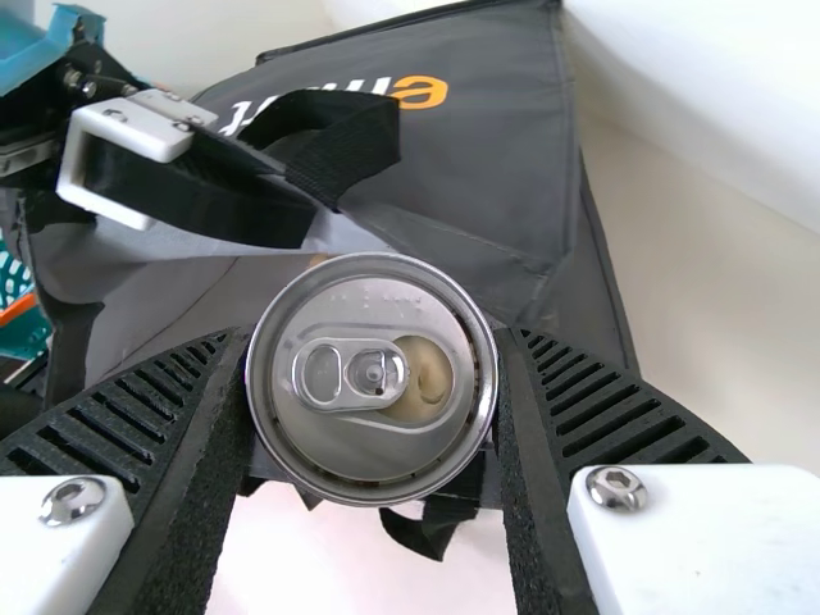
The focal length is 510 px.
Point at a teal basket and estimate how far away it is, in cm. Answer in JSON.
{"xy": [23, 332], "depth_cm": 56.3}
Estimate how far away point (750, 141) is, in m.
0.369
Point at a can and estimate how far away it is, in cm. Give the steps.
Position in the image: (372, 370)
Edge pixels: (372, 253), (372, 505)
Size in pixels = 505 - 253 = 252 px
True size ≈ 5.3 cm
Depth = focal length * true size / size in pixels = 510 * 5.3 / 252 = 10.7 cm
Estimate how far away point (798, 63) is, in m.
0.303
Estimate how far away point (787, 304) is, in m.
0.365
